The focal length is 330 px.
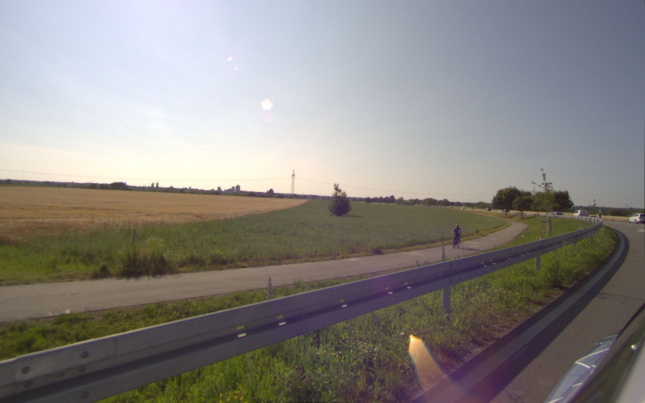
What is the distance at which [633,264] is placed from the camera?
8.25m

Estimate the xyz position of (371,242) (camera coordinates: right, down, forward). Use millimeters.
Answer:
(3370, 2738, 21066)

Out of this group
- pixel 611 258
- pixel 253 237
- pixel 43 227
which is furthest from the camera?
pixel 253 237

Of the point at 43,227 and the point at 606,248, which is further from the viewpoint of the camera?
the point at 43,227

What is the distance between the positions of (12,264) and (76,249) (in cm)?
179

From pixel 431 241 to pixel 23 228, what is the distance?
1004 inches

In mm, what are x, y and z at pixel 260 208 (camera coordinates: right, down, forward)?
(-11802, 2099, 68803)

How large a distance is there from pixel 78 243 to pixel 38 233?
3.63 m

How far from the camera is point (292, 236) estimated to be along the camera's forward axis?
22466mm

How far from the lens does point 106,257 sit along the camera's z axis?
11.1m

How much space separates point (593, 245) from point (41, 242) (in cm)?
1931

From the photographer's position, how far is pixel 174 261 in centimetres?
1120

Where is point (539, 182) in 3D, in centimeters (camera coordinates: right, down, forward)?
(1989, -131, 3005)

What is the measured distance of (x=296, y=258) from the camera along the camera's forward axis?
1543cm

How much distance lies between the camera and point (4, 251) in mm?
11126

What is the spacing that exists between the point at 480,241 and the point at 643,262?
23252 millimetres

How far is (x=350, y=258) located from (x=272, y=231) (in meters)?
7.85

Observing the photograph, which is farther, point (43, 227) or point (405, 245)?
point (405, 245)

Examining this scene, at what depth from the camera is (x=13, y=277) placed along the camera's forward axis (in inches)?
339

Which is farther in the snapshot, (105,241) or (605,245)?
(105,241)

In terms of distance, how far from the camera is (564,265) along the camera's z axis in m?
7.33

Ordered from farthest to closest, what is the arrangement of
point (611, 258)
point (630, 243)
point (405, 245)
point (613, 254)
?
point (405, 245) → point (630, 243) → point (613, 254) → point (611, 258)

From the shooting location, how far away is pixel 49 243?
1233cm
